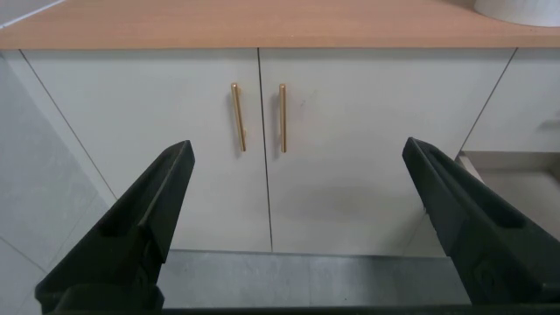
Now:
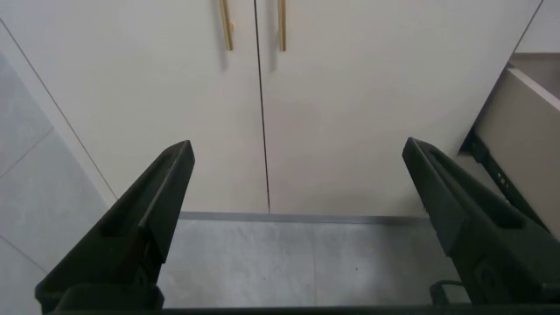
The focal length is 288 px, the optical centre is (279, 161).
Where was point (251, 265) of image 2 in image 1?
[256, 295]
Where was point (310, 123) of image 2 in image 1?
[305, 192]
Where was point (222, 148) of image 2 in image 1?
[234, 207]
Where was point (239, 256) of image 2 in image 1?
[246, 287]
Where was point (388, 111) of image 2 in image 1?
[367, 185]
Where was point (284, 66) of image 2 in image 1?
[285, 157]
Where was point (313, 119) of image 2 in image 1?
[308, 190]
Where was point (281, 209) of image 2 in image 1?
[282, 248]
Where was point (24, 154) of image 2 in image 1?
[79, 219]
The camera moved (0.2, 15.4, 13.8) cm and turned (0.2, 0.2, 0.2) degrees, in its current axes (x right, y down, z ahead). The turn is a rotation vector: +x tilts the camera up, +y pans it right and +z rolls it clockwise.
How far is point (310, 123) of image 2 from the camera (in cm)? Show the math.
Match in image 1: (305, 192)
Lens distortion: small
Corrected for the turn = (305, 192) rotated by (-0.2, -0.2, -0.2) degrees = (304, 193)
Shift in y = 193 - 123 = 70 px
Pixels from centre = 193 - 161 = 32 px
Depth = (focal length * move down - pixels from centre * move ahead) / shift = (288 * 15.4 - 32 * 13.8) / 70 = (4435.2 - 441.6) / 70 = 3993.6 / 70 = 57.1 cm
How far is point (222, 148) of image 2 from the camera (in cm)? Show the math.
Match in image 1: (234, 207)
Lens distortion: small
Corrected for the turn = (234, 207) rotated by (-0.2, -0.2, -0.2) degrees = (233, 208)
Shift in y = 208 - 148 = 60 px
Pixels from centre = 208 - 161 = 47 px
Depth = (focal length * move down - pixels from centre * move ahead) / shift = (288 * 15.4 - 47 * 13.8) / 60 = (4435.2 - 648.6) / 60 = 3786.6 / 60 = 63.1 cm
